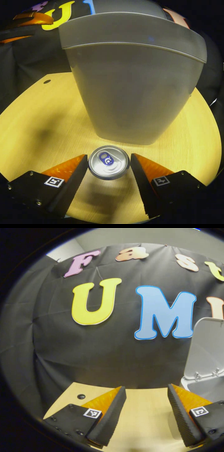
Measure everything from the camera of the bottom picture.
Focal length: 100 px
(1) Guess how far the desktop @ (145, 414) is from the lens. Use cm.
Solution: In camera coordinates, the desktop @ (145, 414) has a depth of 33.5 centimetres.
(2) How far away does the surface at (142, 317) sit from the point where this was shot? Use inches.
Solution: From the viewpoint of this photo, the surface at (142, 317) is 17.7 inches away.
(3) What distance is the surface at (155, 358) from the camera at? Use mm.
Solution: The range from the camera to the surface at (155, 358) is 469 millimetres.
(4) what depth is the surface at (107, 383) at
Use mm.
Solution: The surface at (107, 383) appears at a camera distance of 570 millimetres.
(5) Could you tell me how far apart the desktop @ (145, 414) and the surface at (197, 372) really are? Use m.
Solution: The desktop @ (145, 414) and the surface at (197, 372) sit about 0.367 metres from each other.
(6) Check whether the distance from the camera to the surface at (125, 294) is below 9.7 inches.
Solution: no
